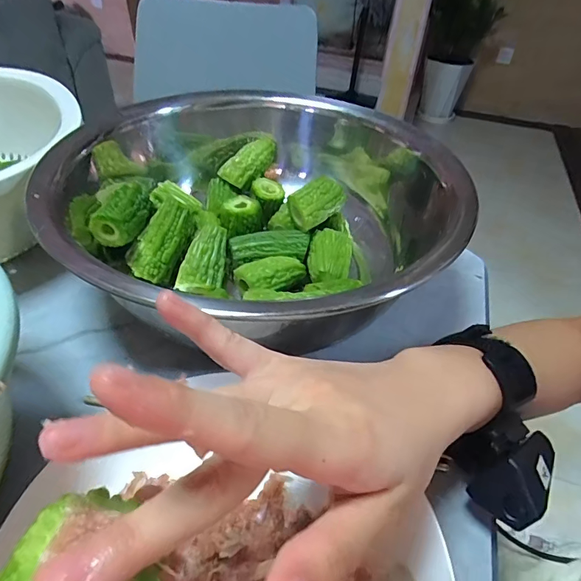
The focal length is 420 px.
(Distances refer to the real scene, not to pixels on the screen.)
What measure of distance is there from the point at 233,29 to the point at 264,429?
4.096ft

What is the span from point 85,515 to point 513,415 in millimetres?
216

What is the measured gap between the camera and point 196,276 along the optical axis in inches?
13.17

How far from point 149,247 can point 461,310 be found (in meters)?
0.276

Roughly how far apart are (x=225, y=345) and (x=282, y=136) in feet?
1.245

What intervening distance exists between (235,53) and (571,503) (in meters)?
1.478

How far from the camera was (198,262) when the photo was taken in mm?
336

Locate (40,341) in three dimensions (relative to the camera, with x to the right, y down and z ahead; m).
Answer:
(-0.187, 0.038, 0.317)

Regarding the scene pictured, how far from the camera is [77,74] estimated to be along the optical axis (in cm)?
184.6

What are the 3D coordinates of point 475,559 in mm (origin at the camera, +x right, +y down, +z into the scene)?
(101, 147, 232)

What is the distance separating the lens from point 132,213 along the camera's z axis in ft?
1.119

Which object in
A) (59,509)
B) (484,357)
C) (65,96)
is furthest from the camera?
(65,96)

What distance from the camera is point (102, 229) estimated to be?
0.336m

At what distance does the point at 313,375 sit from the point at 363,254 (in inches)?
10.61

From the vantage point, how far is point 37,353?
1.018 ft

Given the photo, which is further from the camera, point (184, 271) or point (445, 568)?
point (184, 271)

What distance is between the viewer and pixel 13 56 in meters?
1.546

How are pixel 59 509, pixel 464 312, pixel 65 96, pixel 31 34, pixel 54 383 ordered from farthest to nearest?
pixel 31 34
pixel 65 96
pixel 464 312
pixel 54 383
pixel 59 509

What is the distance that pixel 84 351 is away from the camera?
1.035 feet

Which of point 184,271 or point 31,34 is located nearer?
point 184,271

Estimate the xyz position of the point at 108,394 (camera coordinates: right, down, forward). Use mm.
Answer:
(-42, 24, 98)

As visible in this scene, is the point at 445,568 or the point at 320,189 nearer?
the point at 445,568

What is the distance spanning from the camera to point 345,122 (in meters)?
0.445
